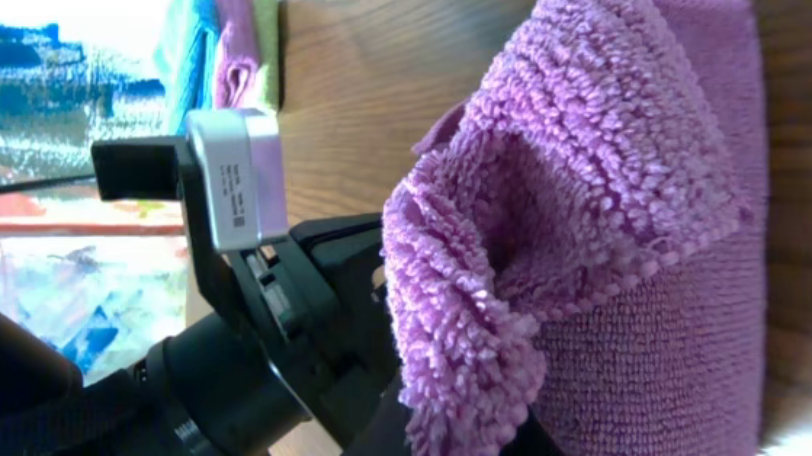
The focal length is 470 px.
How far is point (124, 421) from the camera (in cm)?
15.2
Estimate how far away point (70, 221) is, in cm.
91.3
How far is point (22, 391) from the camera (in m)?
0.135
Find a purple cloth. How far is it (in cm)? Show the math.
Location: (238, 50)
Edge pixels: (220, 40), (256, 40)
Size in the image = 256 − 220 = 36 px
Real size ≈ 3.2 cm
Distance from the camera = focal length × real size / size in the image = 470 × 3.2 / 36 = 41.8 cm
